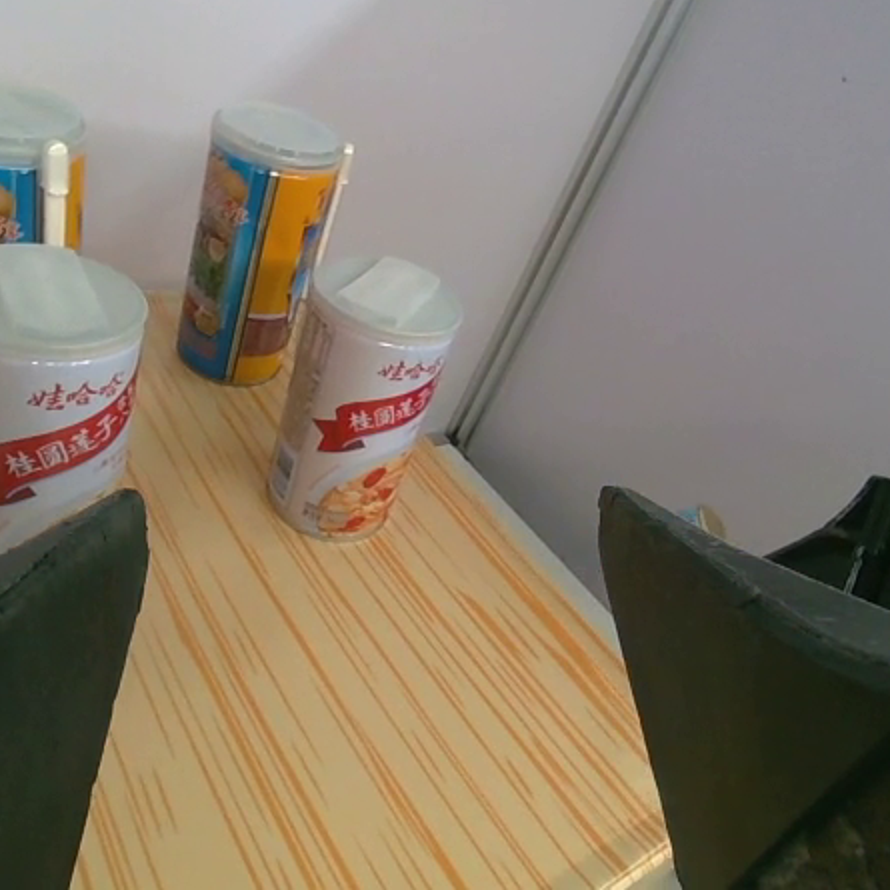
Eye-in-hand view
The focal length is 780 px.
> In a frame centered on the white-red can located at 383,321 with image x pointing right, is the x coordinate of the white lid located at 37,301 positive or negative?
negative
> Would a small move of the gripper to the camera's left take it farther from the white lid located at 37,301?
no
